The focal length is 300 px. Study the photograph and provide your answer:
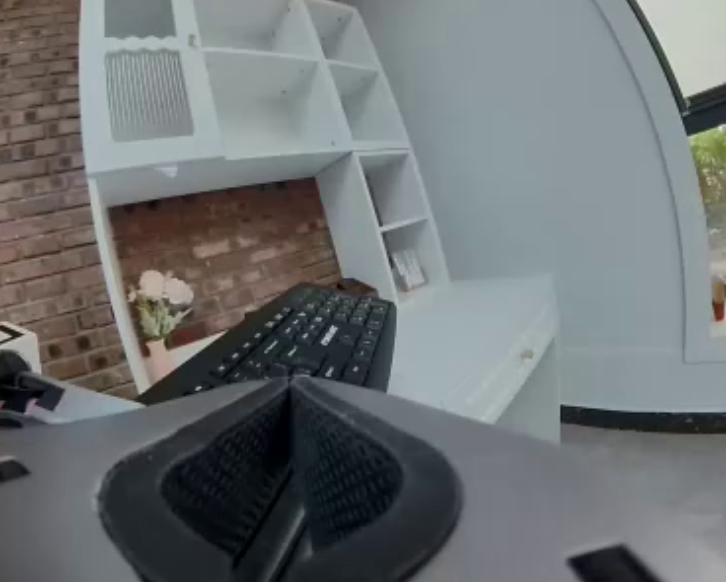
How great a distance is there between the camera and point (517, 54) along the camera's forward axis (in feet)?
2.775

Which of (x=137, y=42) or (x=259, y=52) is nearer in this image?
(x=137, y=42)

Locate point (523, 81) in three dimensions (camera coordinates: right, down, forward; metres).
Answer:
(0.606, -0.689, 0.868)

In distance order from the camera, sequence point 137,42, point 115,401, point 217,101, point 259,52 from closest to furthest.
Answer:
point 115,401, point 137,42, point 259,52, point 217,101

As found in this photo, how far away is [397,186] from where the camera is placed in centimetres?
109.6

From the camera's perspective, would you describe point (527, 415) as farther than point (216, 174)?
Yes

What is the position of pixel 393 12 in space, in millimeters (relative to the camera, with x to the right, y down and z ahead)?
(218, -1268, 1051)

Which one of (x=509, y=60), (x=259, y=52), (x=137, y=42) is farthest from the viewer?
(x=509, y=60)

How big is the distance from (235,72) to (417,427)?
96.5 centimetres

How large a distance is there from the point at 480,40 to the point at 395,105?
440mm

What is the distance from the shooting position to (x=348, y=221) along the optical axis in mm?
962

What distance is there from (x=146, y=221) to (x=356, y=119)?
2.948ft

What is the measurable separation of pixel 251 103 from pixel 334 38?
53.6 centimetres

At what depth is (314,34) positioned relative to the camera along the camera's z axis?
2.508 feet

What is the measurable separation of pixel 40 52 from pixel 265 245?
3.496 ft

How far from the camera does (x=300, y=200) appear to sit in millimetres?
1060

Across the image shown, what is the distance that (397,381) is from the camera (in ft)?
1.942

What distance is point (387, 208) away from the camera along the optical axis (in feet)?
3.831

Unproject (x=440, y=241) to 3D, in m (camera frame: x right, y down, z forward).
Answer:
(0.290, -0.175, 1.106)

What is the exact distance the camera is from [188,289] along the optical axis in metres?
0.660

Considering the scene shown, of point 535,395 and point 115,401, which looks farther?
point 535,395

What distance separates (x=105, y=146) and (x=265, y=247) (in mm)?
609

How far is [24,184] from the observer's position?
1.499ft
